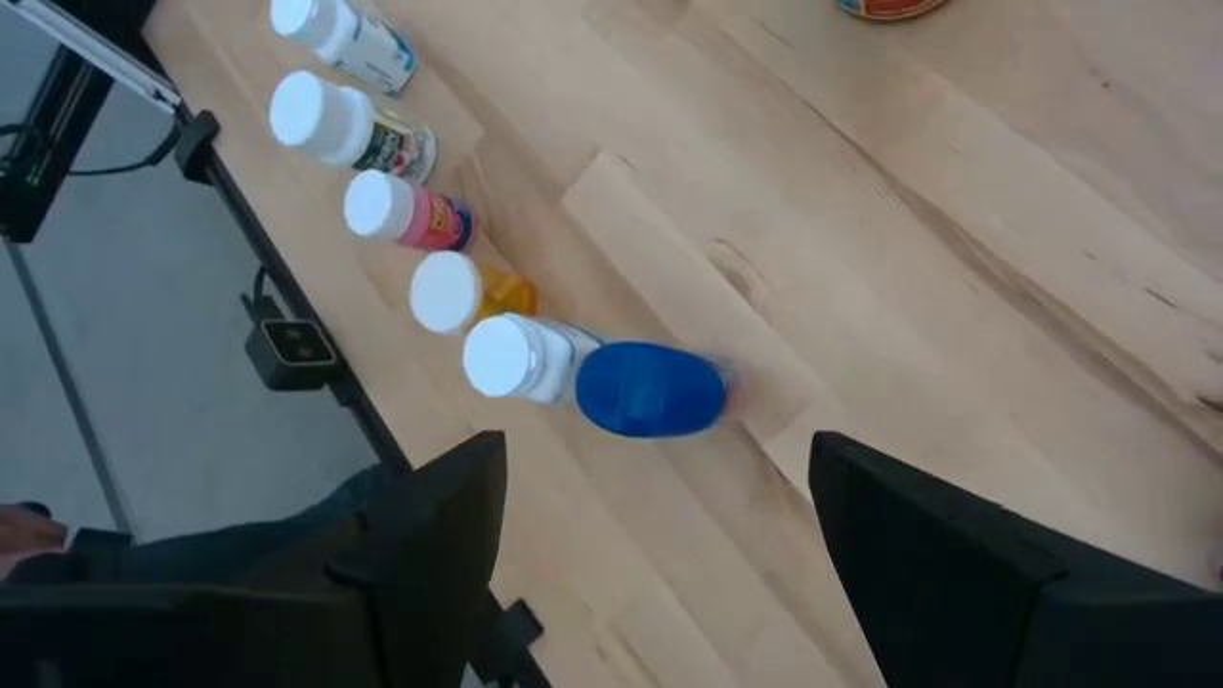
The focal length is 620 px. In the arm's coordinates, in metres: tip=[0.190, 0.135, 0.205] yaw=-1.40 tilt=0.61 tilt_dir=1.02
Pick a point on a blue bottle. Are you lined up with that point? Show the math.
Blue bottle: at (652, 388)
Spot straight below the gripper: (840, 397)
Offset right in the image: about -0.063 m
Offset up in the image: about 0.006 m
Image right, in the arm's axes = (cos(yaw), sin(yaw)) = (cos(-1.40), sin(-1.40)) = (0.170, -0.985)
Image up, in the arm's axes = (-sin(yaw), cos(yaw)) = (0.985, 0.170)
Move = offset right * image right + offset up * image up = -0.063 * (0.170, -0.985) + 0.006 * (0.985, 0.170) = (-0.005, 0.063) m
New position = tip + move = (0.190, 0.135) + (-0.005, 0.063) = (0.185, 0.198) m
Length of the move = sqrt((-0.005)^2 + 0.063^2) = 0.063 m
Lined up (within 0.02 m)? 0.063 >= 0.02, so no
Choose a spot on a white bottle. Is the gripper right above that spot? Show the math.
White bottle: at (350, 37)
Spot straight below the gripper: (840, 397)
Offset right in the image: about -0.285 m
Offset up in the image: about 0.224 m
Image right, in the arm's axes = (cos(yaw), sin(yaw)) = (cos(-1.40), sin(-1.40)) = (0.170, -0.985)
Image up, in the arm's axes = (-sin(yaw), cos(yaw)) = (0.985, 0.170)
Move = offset right * image right + offset up * image up = -0.285 * (0.170, -0.985) + 0.224 * (0.985, 0.170) = (0.172, 0.319) m
New position = tip + move = (0.190, 0.135) + (0.172, 0.319) = (0.362, 0.454) m
Length of the move = sqrt(0.172^2 + 0.319^2) = 0.362 m
Lined up (within 0.02 m)? 0.362 >= 0.02, so no
